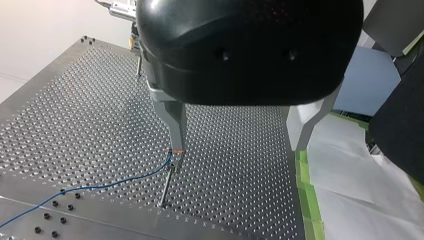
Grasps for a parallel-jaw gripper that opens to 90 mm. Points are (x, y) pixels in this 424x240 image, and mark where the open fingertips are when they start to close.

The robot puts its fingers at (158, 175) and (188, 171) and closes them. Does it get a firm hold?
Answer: Yes

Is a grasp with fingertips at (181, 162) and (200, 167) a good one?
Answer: No

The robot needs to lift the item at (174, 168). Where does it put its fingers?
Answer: [[165, 167], [177, 180]]

